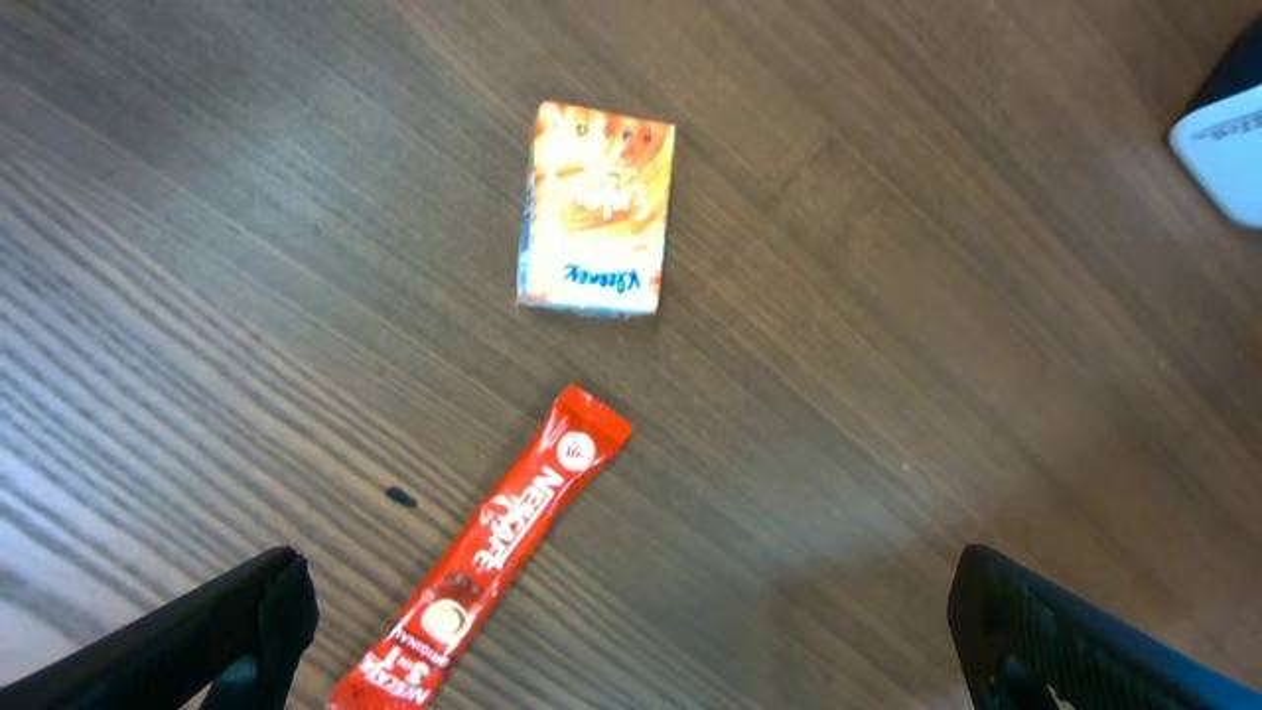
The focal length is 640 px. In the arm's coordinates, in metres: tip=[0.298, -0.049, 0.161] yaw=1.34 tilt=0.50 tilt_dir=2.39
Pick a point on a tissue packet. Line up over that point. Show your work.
Tissue packet: at (598, 208)
Spot straight below the gripper: (518, 428)
Gap right in the picture ≈ 0.026 m
Gap up in the picture ≈ 0.086 m
Picture right, in the arm's axes = (cos(yaw), sin(yaw)) = (cos(1.34), sin(1.34)) = (0.229, 0.973)
Picture up, in the arm's axes = (-sin(yaw), cos(yaw)) = (-0.973, 0.229)
Move = gap right × picture right + gap up × picture up = 0.026 × (0.229, 0.973) + 0.086 × (-0.973, 0.229) = (-0.078, 0.045) m
Target = tip + move = (0.298, -0.049) + (-0.078, 0.045) = (0.220, -0.004) m
Distance to move = √((-0.078)² + 0.045²) = 0.090 m
Lined up before moving (within 0.02 m)? 0.090 ≥ 0.02, so no
